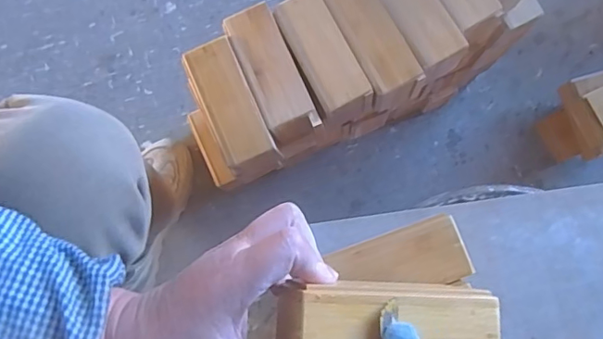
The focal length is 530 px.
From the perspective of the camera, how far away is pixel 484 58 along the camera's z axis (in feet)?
2.384

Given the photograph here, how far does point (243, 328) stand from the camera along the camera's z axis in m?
0.311

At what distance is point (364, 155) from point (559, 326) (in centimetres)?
46.0

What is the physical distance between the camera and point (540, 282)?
47.5 cm

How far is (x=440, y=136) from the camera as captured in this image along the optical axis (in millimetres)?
886

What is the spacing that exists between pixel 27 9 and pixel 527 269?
0.918m

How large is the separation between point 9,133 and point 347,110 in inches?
11.73

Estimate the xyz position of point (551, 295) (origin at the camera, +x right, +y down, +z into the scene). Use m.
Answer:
(0.225, 0.112, 0.473)

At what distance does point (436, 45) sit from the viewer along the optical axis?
0.514 metres

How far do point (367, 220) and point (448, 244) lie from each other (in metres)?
0.095

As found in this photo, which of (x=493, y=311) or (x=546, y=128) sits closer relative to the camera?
(x=493, y=311)

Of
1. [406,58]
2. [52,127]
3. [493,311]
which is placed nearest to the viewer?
[493,311]

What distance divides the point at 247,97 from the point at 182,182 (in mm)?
376

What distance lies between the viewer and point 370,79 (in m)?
0.516

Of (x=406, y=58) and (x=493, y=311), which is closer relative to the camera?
(x=493, y=311)

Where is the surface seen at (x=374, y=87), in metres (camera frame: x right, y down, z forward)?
(0.073, -0.081, 0.513)

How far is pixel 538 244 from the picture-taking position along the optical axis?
480 millimetres

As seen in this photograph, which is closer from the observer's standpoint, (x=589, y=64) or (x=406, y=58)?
(x=406, y=58)

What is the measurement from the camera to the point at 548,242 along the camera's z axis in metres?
0.480

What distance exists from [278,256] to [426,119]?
64.9cm

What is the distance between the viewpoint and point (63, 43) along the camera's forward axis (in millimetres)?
922

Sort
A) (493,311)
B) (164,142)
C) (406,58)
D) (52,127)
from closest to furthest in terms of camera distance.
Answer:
(493,311), (52,127), (406,58), (164,142)

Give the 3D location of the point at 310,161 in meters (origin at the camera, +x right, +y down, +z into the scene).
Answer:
(0.017, -0.015, 0.873)
